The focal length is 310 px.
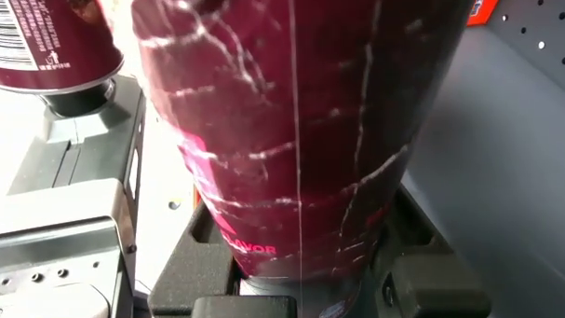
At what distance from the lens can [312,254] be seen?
7.1 centimetres

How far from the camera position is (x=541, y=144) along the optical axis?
0.711ft

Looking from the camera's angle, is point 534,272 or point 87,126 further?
point 87,126

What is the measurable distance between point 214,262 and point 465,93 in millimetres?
257

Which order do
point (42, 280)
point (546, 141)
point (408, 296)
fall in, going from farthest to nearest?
1. point (42, 280)
2. point (546, 141)
3. point (408, 296)

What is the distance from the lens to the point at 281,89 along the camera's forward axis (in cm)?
4.0

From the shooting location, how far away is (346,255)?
75 millimetres

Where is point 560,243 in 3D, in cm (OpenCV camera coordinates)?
(16.4, 5.0, 17.7)

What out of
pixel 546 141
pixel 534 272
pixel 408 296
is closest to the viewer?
pixel 408 296

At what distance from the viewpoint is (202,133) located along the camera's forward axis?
0.048 meters

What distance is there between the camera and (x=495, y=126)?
0.754 ft

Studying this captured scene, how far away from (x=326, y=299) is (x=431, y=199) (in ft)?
0.457

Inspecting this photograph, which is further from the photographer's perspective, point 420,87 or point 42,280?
point 42,280

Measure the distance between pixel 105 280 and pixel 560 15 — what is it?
0.469 metres

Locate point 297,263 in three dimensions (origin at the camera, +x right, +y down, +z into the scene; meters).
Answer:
(0.004, 0.025, 0.074)

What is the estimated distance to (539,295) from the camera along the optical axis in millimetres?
161

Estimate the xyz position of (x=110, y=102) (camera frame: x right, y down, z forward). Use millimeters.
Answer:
(-238, -78, 416)

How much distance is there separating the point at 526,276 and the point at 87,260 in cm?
39.0

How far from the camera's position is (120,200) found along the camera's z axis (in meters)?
0.346

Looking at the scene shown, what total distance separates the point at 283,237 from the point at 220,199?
1.6 centimetres

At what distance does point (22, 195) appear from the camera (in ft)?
1.112

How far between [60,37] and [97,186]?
256mm
